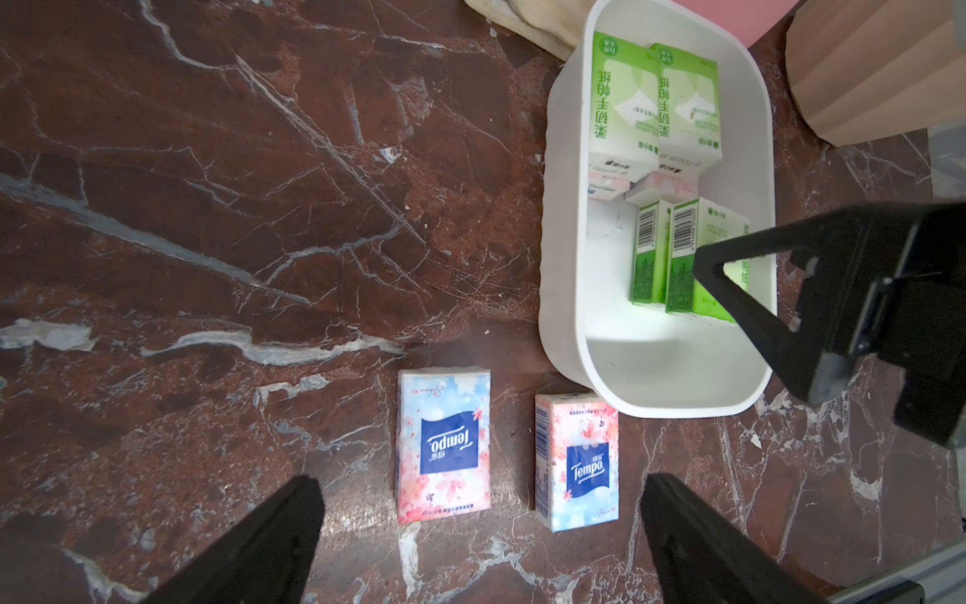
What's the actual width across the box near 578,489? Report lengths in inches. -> Roughly 2 inches.
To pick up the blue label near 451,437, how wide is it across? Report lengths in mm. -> Roughly 32 millimeters.
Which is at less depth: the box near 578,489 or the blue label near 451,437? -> The blue label.
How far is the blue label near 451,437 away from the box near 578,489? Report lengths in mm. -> Roughly 93 millimeters.
